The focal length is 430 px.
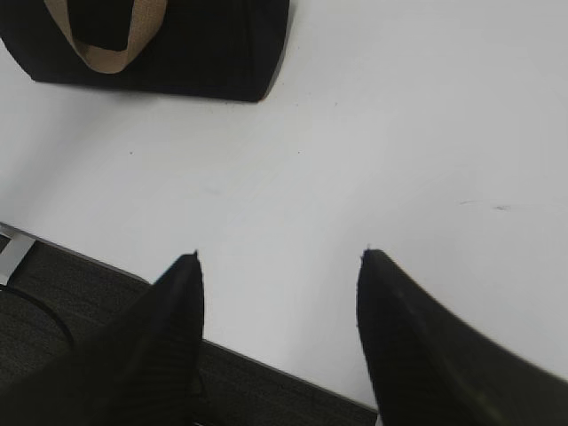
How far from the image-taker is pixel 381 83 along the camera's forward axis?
0.409 meters

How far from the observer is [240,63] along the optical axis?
371 mm

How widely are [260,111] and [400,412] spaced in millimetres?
340

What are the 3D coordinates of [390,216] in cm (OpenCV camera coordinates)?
(8.3, 1.6, 34.6)

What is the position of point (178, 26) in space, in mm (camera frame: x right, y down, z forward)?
(-87, -139, 356)

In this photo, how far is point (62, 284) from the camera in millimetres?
1129

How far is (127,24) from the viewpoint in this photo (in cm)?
36.9

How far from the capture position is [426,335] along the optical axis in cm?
7.9

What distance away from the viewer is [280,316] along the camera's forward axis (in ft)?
1.033

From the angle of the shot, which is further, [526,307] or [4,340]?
[4,340]

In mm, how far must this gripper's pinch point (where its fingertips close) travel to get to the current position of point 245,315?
207

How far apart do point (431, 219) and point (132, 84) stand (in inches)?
11.48

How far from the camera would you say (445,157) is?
36.8 cm

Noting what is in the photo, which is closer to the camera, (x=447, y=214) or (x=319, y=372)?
(x=319, y=372)

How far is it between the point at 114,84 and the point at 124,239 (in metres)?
0.156

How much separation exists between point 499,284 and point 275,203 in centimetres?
17.7

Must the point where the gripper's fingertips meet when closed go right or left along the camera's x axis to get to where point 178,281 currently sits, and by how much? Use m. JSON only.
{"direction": "left", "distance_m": 0.023}

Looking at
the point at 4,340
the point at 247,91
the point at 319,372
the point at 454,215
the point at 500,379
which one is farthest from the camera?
the point at 4,340

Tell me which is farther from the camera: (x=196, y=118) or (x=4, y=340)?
(x=4, y=340)

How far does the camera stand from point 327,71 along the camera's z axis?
419 mm

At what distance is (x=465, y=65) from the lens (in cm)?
41.4

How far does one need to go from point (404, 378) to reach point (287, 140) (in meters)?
0.312

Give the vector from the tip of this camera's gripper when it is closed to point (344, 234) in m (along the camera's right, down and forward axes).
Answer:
(0.047, 0.004, 0.220)

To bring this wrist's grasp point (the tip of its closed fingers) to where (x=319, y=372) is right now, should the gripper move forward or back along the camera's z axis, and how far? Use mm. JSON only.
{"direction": "forward", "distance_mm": 175}

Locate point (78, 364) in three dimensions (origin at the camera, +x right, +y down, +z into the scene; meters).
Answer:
(-0.033, 0.026, 0.069)

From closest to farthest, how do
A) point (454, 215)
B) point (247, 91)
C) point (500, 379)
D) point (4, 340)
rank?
point (500, 379)
point (454, 215)
point (247, 91)
point (4, 340)

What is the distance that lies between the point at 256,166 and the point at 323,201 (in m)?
0.066
